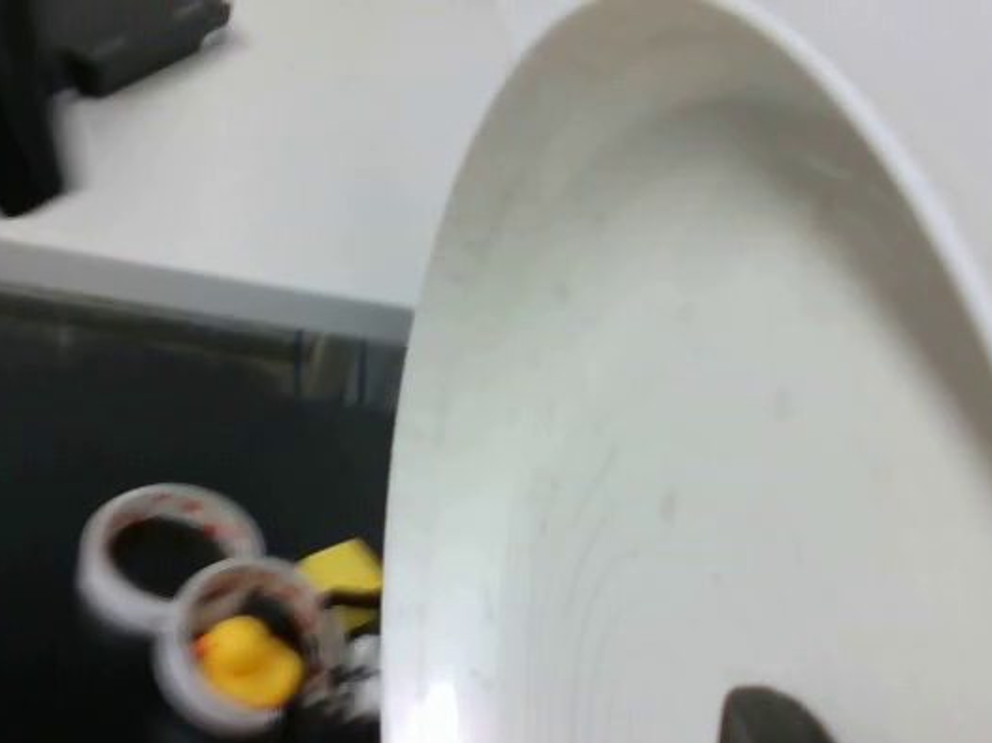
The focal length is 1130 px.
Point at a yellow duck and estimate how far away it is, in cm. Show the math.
Position in the image: (253, 668)
Endpoints: (221, 692), (275, 637)
Size in the image = sqrt((275 - 221)^2 + (692 - 637)^2) = 77 px
Real size: about 3.9 cm
Distance = focal length * real size / size in the image = 1130 * 3.9 / 77 = 57.2 cm
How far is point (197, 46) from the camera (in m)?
0.948
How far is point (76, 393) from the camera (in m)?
0.650
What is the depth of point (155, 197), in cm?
78.9
